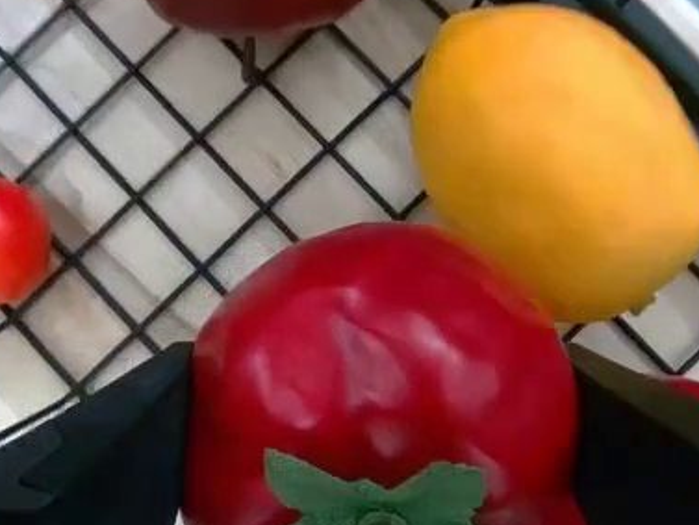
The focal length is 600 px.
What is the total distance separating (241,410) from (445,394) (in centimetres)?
2.8

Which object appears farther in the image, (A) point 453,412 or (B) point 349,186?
(B) point 349,186

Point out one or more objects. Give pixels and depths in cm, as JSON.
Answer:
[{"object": "yellow lemon", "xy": [566, 147], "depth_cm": 12.1}, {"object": "red tomato", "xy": [377, 405], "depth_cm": 7.9}]

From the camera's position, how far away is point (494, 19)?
0.133 meters

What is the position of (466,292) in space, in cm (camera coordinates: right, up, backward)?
(1.7, -0.4, -8.7)

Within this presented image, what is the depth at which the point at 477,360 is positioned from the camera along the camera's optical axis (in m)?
0.081

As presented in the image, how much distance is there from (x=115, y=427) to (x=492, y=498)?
0.163 feet

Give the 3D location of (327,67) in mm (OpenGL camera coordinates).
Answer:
(-7, 57, -178)

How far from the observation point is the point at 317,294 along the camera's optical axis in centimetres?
8.5

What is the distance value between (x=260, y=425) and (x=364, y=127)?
114mm

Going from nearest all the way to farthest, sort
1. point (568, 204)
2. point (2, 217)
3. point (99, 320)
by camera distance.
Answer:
point (568, 204) < point (2, 217) < point (99, 320)

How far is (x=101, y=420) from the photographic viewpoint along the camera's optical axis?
73 millimetres

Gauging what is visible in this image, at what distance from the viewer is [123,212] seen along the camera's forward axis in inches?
6.84

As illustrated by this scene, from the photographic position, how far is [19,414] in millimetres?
173

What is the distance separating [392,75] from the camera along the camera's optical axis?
7.00 inches

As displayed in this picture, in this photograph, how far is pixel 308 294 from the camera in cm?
8.5

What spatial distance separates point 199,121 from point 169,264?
43 mm

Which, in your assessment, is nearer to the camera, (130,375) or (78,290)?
(130,375)
